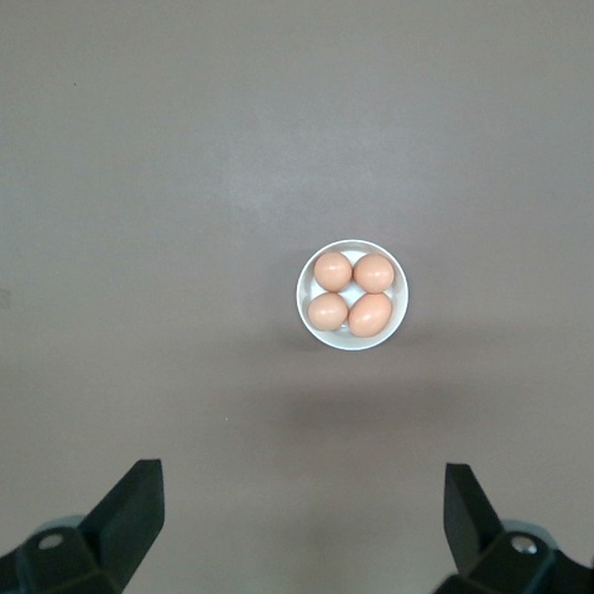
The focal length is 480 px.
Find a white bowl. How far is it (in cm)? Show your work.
Position in the image: (352, 248)
Edge pixels: (297, 295), (407, 295)
Size in pixels = 407 - 297 = 110 px
Real size ≈ 12.1 cm
Distance from the camera = focal length * real size / size in pixels = 480 * 12.1 / 110 = 52.8 cm
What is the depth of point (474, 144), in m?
0.543
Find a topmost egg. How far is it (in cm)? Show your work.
Position in the image: (332, 266)
Edge pixels: (333, 251), (333, 291)
Size in pixels = 291 - 251 = 40 px
Real size ≈ 4.2 cm
Distance from the camera = focal length * real size / size in pixels = 480 * 4.2 / 40 = 50.4 cm
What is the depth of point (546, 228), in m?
0.556
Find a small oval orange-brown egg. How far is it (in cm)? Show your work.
Position in the image: (370, 314)
Edge pixels: (370, 293), (370, 335)
Size in pixels = 335 - 293 = 42 px
Real size ≈ 4.6 cm
Distance from the camera = focal length * real size / size in pixels = 480 * 4.6 / 42 = 52.6 cm
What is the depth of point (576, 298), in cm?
56.7
